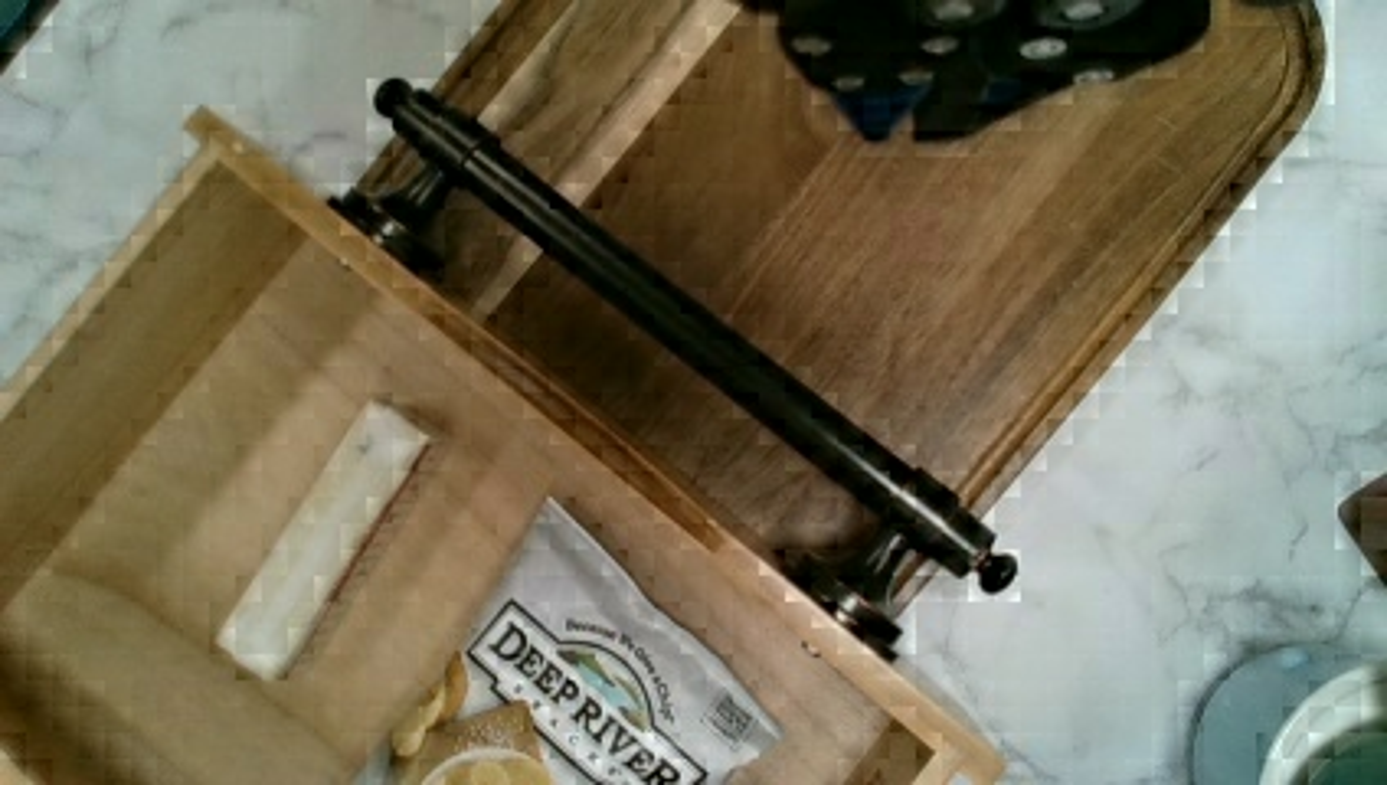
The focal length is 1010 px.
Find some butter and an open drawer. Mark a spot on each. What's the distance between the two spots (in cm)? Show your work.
Butter: at (325, 541), depth ~ 41.2 cm
Open drawer: at (197, 309), depth ~ 42.8 cm
Difference in the image plane ~ 11.3 cm
Depth difference = 42.8 - 41.2 = 1.6 cm
Distance = sqrt(difference in the image plane**2 + depth difference**2) = sqrt(11.3**2 + 1.6**2) = 11.4 cm
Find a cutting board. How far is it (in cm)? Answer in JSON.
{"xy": [914, 309], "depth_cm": 43.8}
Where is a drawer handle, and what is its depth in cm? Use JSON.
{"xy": [688, 335], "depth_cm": 37.4}
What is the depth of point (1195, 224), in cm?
43.2
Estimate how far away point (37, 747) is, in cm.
42.2
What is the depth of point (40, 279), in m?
0.503
